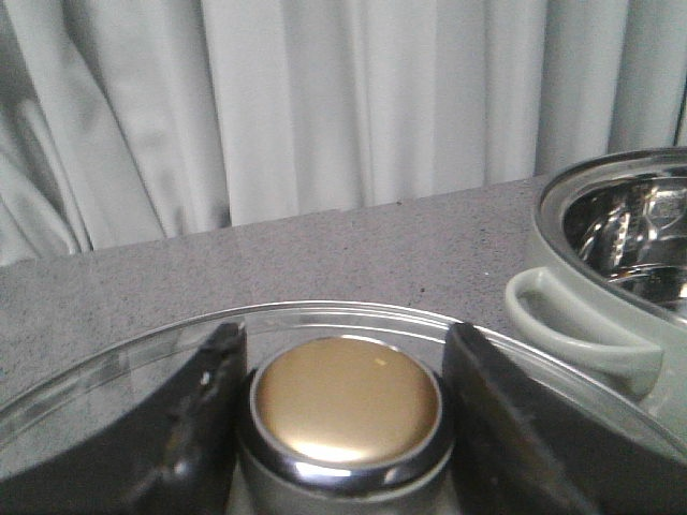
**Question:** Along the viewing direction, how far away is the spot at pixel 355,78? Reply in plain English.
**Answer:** It's roughly 611 millimetres from the lens.

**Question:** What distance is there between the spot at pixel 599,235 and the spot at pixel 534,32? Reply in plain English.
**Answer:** My estimate is 339 millimetres.

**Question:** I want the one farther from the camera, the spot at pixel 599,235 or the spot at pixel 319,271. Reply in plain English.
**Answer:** The spot at pixel 319,271, by depth.

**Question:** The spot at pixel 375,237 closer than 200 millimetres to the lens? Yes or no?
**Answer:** no

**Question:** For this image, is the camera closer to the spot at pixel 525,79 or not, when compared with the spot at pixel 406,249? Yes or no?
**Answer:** no

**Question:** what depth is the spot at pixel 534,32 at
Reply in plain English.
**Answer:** Its depth is about 616 millimetres.

